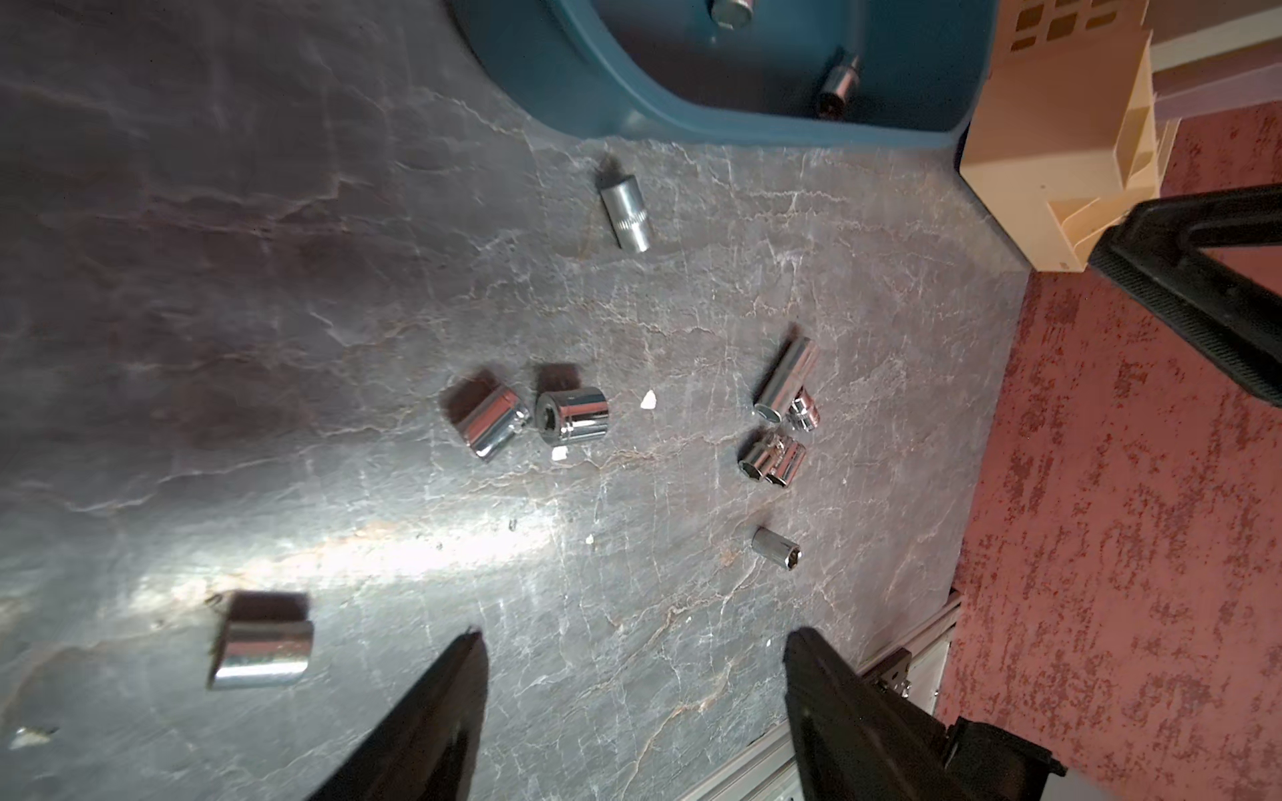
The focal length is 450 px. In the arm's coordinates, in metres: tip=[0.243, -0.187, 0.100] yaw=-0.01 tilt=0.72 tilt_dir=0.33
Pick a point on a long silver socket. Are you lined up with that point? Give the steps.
Long silver socket: pixel (798, 360)
Spot straight below the gripper: (477, 498)
Gap right in the image ≈ 0.182 m
Gap up in the image ≈ 0.029 m
Image right, in the arm's axes = (cos(yaw), sin(yaw)) = (cos(-0.01), sin(-0.01)) = (1.000, -0.010)
Image up, in the arm's axes = (-sin(yaw), cos(yaw)) = (0.010, 1.000)
Move = gap right · image right + gap up · image up = 0.182 · (1.000, -0.010) + 0.029 · (0.010, 1.000) = (0.182, 0.027) m
Target = tip + move = (0.243, -0.187) + (0.182, 0.027) = (0.425, -0.160) m
Distance to move = √(0.182² + 0.027²) = 0.184 m
Lined up (within 0.02 m)? 0.184 ≥ 0.02, so no
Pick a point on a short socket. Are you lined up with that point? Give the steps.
Short socket: pixel (621, 195)
Spot straight below the gripper: (477, 498)
Gap right in the image ≈ 0.057 m
Gap up in the image ≈ 0.100 m
Image right, in the arm's axes = (cos(yaw), sin(yaw)) = (cos(-0.01), sin(-0.01)) = (1.000, -0.010)
Image up, in the arm's axes = (-sin(yaw), cos(yaw)) = (0.010, 1.000)
Move = gap right · image right + gap up · image up = 0.057 · (1.000, -0.010) + 0.100 · (0.010, 1.000) = (0.058, 0.099) m
Target = tip + move = (0.243, -0.187) + (0.058, 0.099) = (0.301, -0.088) m
Distance to move = √(0.058² + 0.099²) = 0.115 m
Lined up (within 0.02 m)? 0.115 ≥ 0.02, so no
